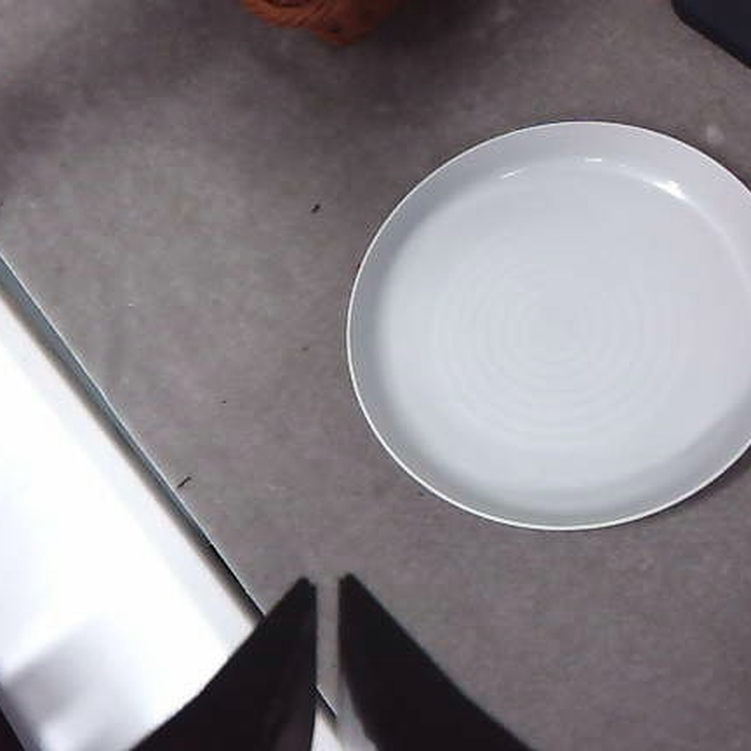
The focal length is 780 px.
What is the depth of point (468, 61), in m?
0.40
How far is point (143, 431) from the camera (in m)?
0.41
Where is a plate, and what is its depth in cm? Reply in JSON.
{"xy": [574, 305], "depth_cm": 35.2}
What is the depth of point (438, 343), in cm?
36.7
